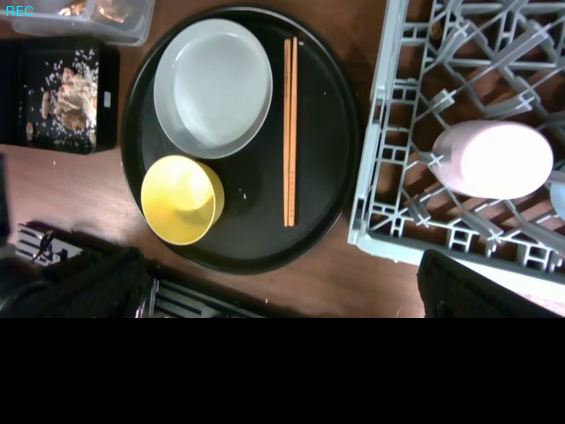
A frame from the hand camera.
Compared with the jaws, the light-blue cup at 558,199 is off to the right.
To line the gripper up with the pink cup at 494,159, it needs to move 0.16 m to the right.
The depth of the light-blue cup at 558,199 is 0.26 m.
